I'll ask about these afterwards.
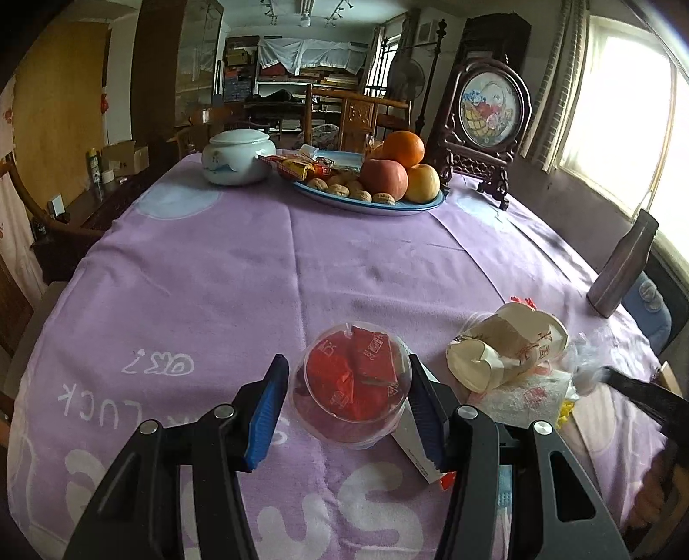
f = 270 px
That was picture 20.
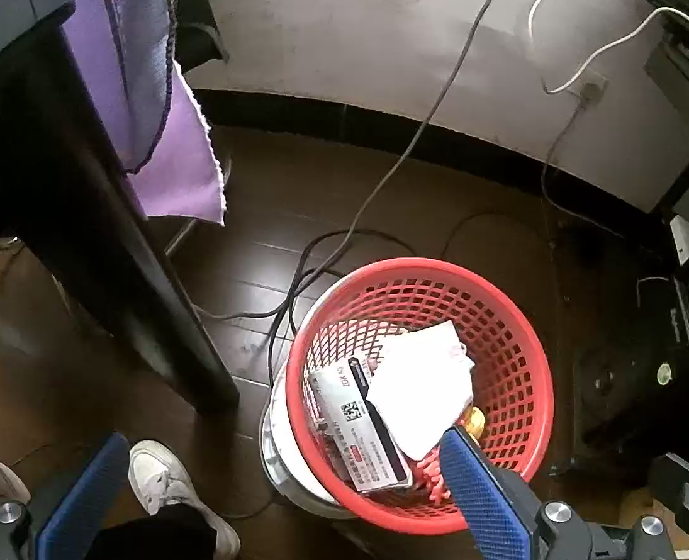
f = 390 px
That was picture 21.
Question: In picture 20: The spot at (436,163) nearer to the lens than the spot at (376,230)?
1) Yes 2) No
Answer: 2

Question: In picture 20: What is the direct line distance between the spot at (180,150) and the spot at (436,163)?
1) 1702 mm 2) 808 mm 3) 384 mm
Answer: 1

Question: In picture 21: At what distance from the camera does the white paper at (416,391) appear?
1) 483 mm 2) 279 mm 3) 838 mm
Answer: 2

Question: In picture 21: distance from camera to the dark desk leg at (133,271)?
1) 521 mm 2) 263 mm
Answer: 2

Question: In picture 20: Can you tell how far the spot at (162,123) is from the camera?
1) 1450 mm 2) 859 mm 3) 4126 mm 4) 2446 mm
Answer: 1

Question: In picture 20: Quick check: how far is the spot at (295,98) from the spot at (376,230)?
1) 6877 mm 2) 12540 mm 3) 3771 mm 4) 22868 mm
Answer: 3

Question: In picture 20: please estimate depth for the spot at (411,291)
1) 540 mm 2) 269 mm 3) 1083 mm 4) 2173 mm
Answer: 2

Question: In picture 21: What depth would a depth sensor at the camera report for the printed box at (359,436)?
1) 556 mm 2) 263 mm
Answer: 2

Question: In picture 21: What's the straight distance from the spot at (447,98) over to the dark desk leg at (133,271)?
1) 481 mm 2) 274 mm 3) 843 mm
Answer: 3

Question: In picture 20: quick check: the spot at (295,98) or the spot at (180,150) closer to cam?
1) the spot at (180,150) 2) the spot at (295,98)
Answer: 1

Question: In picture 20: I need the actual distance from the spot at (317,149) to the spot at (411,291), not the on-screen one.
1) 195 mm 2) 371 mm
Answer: 2

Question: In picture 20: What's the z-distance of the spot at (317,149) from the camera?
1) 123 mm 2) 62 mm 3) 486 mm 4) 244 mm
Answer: 3

